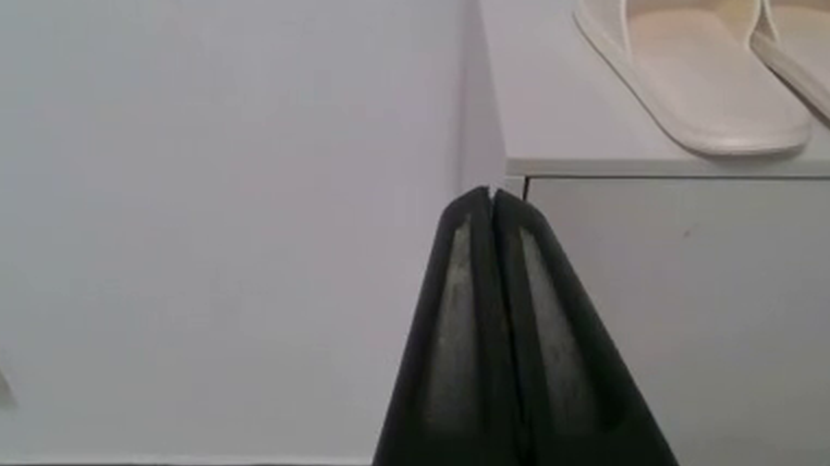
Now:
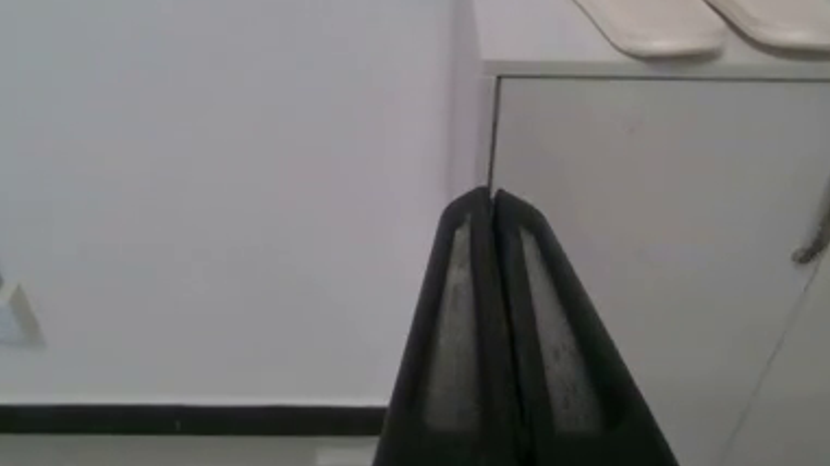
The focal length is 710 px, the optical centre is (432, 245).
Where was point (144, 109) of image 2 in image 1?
[114, 163]
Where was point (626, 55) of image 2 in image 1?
[686, 150]
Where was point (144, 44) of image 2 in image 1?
[112, 93]
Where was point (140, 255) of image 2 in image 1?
[115, 316]
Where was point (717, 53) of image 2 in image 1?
[799, 149]
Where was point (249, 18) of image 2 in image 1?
[230, 64]
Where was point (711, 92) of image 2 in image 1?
[788, 193]
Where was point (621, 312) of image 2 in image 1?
[662, 427]
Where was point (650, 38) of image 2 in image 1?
[718, 134]
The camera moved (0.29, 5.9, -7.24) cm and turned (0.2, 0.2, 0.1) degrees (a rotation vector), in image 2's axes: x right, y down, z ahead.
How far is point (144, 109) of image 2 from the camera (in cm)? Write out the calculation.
Match in image 1: (114, 163)
Lens distortion: small
Without the rotation = (114, 163) rotated by (-0.2, -0.2, -0.1) degrees = (111, 166)
Disparity in y = 166 − 109 = 57 px
Pixels from centre = 166 − 245 = -79 px
Depth = (focal length × move down − pixels from centre × move ahead) ÷ disparity = (710 × 5.9 − (-79) × (-7.24)) ÷ 57 = (4189 − 571.96) ÷ 57 = 3617.04 ÷ 57 = 63.5 cm
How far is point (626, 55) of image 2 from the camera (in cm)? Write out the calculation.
Match in image 1: (686, 150)
Lens distortion: small
Without the rotation = (686, 150) rotated by (-0.2, -0.2, -0.1) degrees = (683, 152)
Disparity in y = 152 − 55 = 97 px
Pixels from centre = 152 − 245 = -93 px
Depth = (focal length × move down − pixels from centre × move ahead) ÷ disparity = (710 × 5.9 − (-93) × (-7.24)) ÷ 97 = (4189 − 673.32) ÷ 97 = 3515.68 ÷ 97 = 36.2 cm
